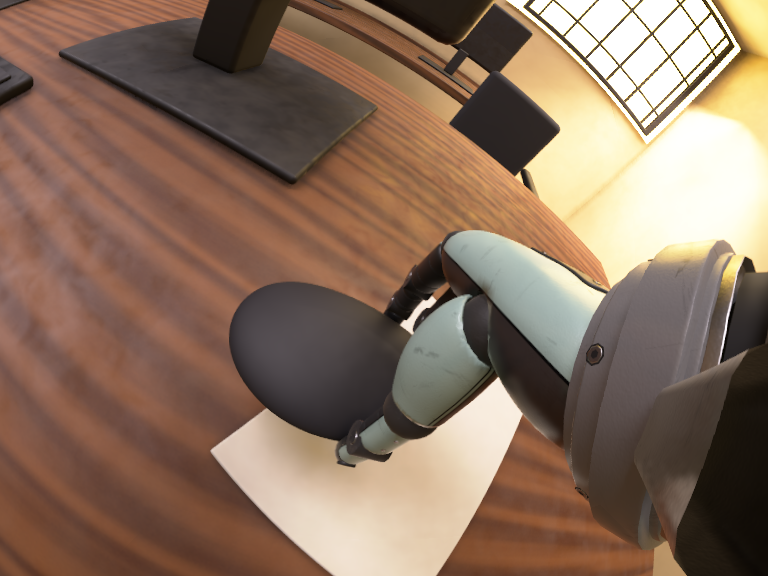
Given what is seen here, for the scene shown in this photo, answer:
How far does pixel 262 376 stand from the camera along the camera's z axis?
145mm

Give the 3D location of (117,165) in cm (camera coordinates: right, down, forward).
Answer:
(-27.6, -12.7, 23.4)

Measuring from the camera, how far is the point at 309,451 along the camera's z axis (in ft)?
0.677

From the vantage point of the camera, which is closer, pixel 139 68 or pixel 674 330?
pixel 674 330

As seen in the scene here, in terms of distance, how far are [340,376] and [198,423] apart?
4.58 inches

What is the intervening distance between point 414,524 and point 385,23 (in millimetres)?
2805

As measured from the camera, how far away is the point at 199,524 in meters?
0.141

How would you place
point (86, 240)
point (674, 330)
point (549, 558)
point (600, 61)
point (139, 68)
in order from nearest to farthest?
1. point (674, 330)
2. point (86, 240)
3. point (549, 558)
4. point (139, 68)
5. point (600, 61)

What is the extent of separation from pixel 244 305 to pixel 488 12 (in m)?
1.851

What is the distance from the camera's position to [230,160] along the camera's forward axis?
321 millimetres

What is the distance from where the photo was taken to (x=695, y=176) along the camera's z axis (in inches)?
54.34

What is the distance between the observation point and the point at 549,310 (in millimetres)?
65

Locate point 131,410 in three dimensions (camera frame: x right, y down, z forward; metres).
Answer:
(-0.168, 0.081, 0.156)

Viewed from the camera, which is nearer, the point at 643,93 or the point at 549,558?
the point at 549,558

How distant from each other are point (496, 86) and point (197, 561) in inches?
63.47

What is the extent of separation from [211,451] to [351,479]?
10.3 cm

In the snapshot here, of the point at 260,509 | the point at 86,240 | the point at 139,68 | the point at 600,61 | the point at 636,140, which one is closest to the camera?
the point at 260,509

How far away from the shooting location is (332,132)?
43.8 centimetres

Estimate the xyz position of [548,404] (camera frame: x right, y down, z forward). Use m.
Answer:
(0.035, 0.025, 0.058)

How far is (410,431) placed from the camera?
10.6 centimetres

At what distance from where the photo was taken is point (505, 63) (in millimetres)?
1343

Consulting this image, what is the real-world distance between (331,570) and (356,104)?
0.671m

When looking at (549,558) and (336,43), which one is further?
(336,43)
